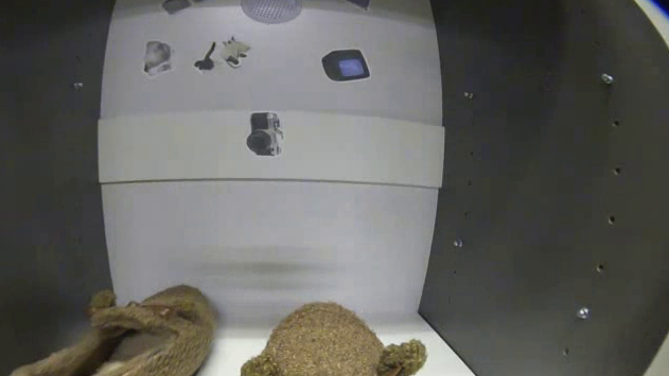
Measure the pale wall panel near x=268, y=232 to the spot at pixel x=542, y=253, straight line.
Options: 15 in | 10 in
10 in
Of the spot at pixel x=547, y=214 and the spot at pixel x=367, y=119, which is a longer way from the camera?
Options: the spot at pixel x=367, y=119 | the spot at pixel x=547, y=214
the spot at pixel x=367, y=119
how far away is the pale wall panel near x=268, y=232 from the camera in this shot
Options: 7 in | 13 in
13 in
Which is nearer to the camera, would you say: the spot at pixel x=443, y=61 or the spot at pixel x=542, y=253?
Options: the spot at pixel x=542, y=253 | the spot at pixel x=443, y=61
the spot at pixel x=542, y=253
